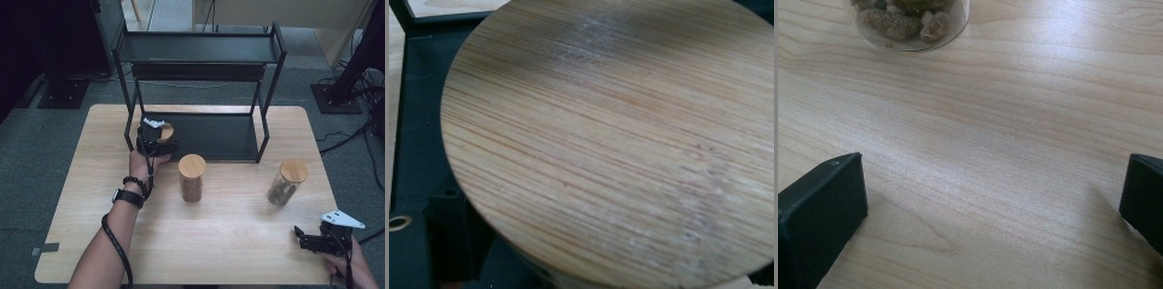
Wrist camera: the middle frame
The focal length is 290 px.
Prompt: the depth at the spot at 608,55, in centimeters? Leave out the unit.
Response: 7.4

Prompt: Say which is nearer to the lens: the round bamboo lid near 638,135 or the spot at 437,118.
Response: round bamboo lid near 638,135

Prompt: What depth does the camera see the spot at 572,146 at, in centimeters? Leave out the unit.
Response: 6.3

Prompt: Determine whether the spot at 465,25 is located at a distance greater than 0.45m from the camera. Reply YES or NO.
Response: NO

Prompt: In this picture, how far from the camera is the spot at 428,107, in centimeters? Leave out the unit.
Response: 17.8

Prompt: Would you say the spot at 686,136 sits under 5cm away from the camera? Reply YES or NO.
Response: NO

